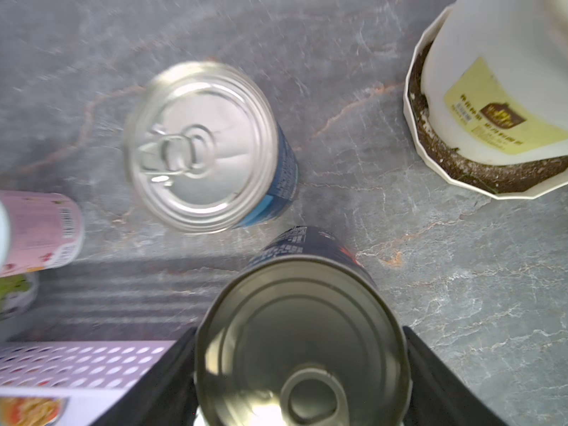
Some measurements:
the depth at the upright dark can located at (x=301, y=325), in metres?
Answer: About 0.07 m.
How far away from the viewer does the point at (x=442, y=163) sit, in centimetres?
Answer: Around 20 cm.
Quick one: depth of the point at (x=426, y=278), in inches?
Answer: It's roughly 8 in from the lens.
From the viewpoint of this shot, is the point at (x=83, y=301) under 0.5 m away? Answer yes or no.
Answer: yes
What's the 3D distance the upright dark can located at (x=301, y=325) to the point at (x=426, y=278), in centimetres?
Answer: approx 18 cm
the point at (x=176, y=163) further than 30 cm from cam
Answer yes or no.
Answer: no
